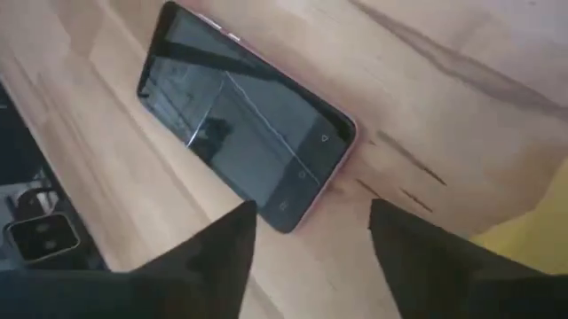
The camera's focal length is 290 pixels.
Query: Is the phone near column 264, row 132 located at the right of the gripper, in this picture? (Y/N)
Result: N
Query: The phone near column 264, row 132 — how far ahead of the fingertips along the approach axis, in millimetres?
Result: 53 mm
